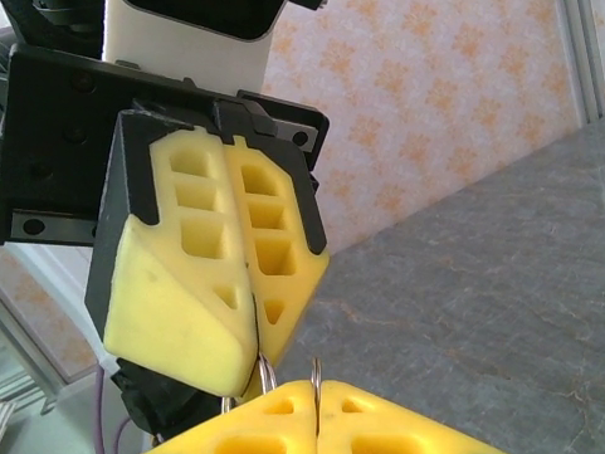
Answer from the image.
### How far away does the spot at (382, 332) sit from the point where this was shot? Roughly is fine.
58 centimeters

### What's the spatial distance between the spot at (312, 312) and the spot at (152, 132)? Roughly is fine.
58 centimeters

### What distance separates the spot at (489, 39) from the camera? Roughly is fine.
79 centimeters

### If you stretched a string from the spot at (382, 332) straight to the spot at (489, 39), how long would it be? Roughly is fine.
53 centimeters

### Let me know the depth of the spot at (312, 312). Roughly is fine.
68 centimeters

